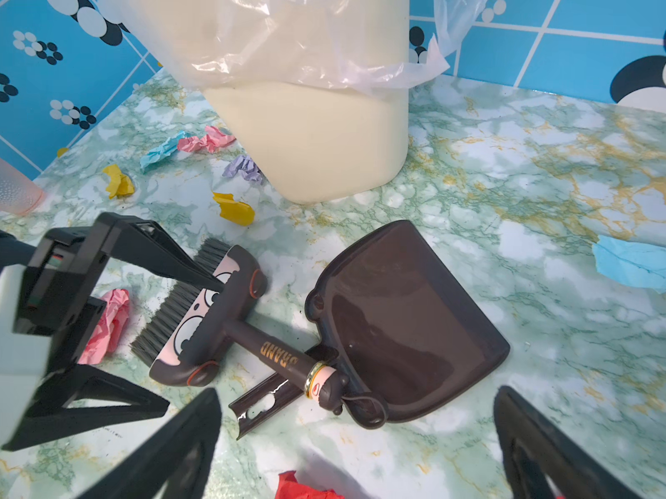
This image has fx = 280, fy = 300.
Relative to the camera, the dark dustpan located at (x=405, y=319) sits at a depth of 270 millimeters.
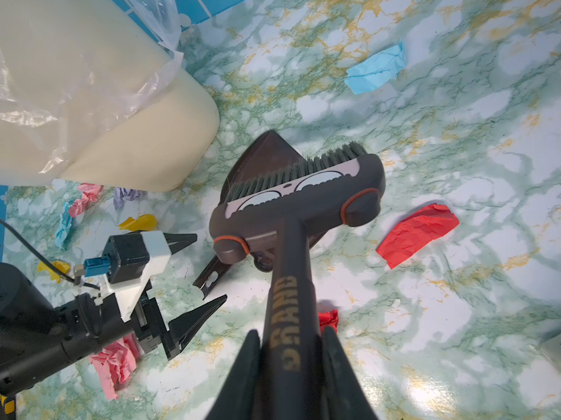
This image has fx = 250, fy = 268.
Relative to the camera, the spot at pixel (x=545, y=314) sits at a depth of 237 millimeters.
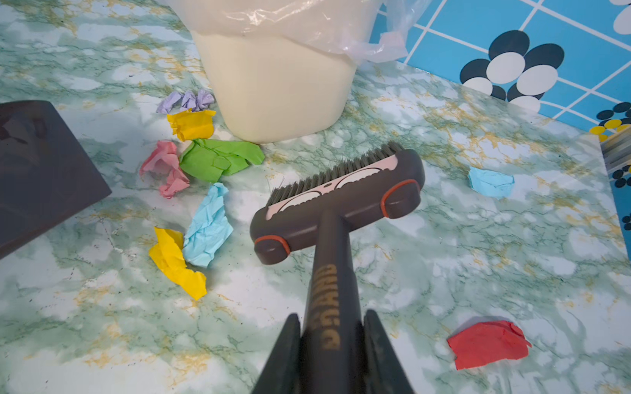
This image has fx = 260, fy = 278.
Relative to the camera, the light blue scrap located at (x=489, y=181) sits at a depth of 360 millimeters.
